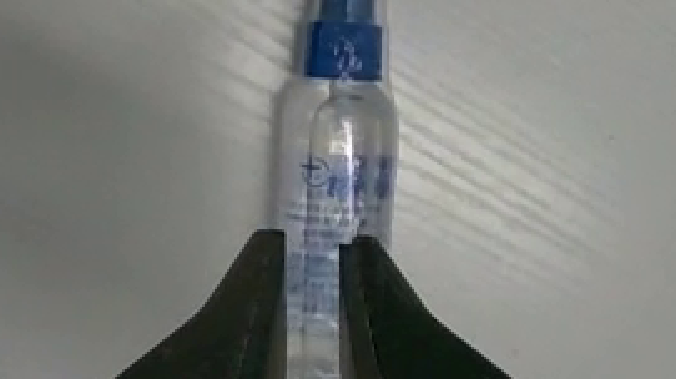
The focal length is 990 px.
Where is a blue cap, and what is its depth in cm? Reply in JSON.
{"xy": [347, 23], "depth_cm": 27.6}
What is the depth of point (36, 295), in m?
0.287
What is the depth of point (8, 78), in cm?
28.2
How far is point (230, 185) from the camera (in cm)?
29.4
